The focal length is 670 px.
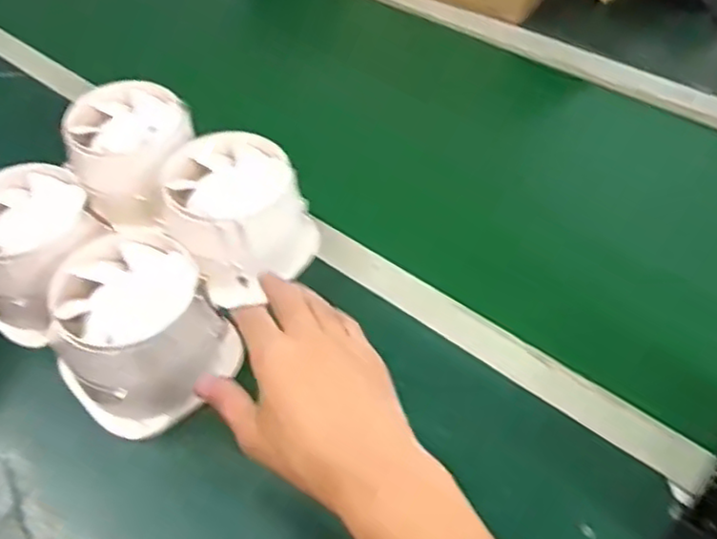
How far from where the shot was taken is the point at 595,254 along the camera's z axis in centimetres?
107.9

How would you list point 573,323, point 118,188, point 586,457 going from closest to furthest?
point 586,457 → point 118,188 → point 573,323

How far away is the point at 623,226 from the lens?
105.7 cm

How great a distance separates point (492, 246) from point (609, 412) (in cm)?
60.0

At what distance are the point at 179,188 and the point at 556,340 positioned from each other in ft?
2.34

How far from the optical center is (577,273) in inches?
43.08

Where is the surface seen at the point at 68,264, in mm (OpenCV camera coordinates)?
(-234, -4, 525)

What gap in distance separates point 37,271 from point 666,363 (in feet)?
2.85

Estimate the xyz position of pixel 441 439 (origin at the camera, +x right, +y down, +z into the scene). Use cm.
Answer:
(6.7, 13.9, 56.4)

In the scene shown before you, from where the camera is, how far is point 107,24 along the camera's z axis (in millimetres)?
1346

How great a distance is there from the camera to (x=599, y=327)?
3.553 feet

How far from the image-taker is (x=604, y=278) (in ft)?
3.53

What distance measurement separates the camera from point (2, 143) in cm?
82.0

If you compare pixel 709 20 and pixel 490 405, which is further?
pixel 709 20

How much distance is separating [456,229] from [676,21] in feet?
1.41

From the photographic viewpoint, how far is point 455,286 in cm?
116.5

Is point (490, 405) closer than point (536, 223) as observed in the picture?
Yes

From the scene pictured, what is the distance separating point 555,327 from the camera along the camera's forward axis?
1.11 meters

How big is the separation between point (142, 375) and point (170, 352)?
1.05 inches

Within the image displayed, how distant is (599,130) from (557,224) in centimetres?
15.5

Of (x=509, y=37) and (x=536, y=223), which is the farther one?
(x=536, y=223)

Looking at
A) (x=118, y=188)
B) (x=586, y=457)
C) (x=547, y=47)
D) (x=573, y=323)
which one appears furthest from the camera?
(x=573, y=323)

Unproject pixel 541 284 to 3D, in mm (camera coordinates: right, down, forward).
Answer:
(291, 24, 1121)
